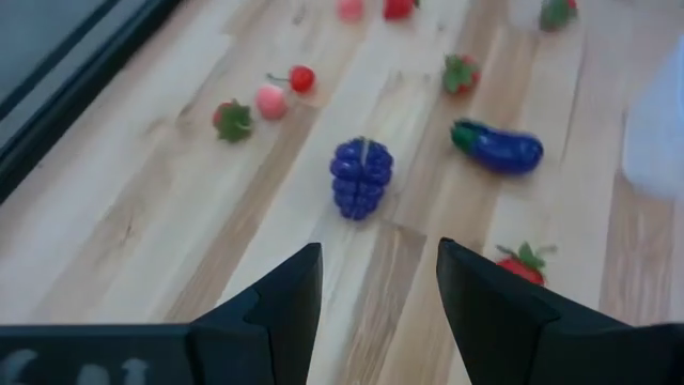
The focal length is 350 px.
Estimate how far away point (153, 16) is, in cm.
38.7
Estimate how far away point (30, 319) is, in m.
0.26
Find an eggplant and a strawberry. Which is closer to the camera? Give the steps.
Eggplant: pixel (507, 151), depth: about 27.7 cm
Strawberry: pixel (460, 76), depth: about 31.6 cm
Comparison: 27.7 < 31.6
Closer: eggplant
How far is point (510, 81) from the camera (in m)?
0.34
